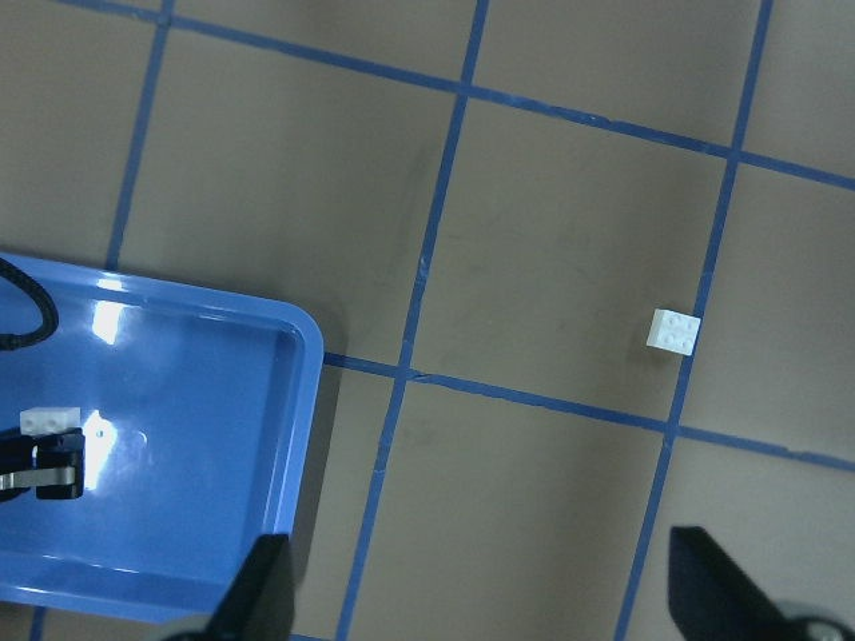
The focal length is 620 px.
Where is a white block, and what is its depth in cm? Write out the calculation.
Location: (672, 330)
Edge pixels: (651, 326), (697, 337)
Size in the image = √((697 − 651)² + (337 − 326)²) = 47 px
True size ≈ 3.8 cm
Depth = focal length × true size / size in the image = 620 × 3.8 / 47 = 50.1 cm
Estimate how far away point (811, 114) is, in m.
0.526
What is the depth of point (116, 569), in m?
0.504
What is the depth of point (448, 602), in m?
0.528
